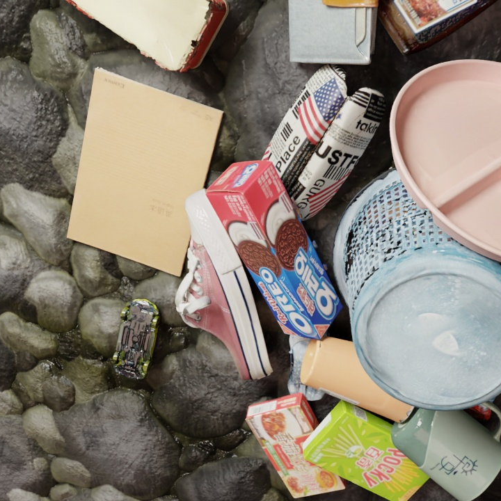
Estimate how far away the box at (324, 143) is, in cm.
67.3
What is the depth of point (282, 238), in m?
0.652
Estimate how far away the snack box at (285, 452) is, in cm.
80.9
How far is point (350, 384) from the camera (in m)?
0.688
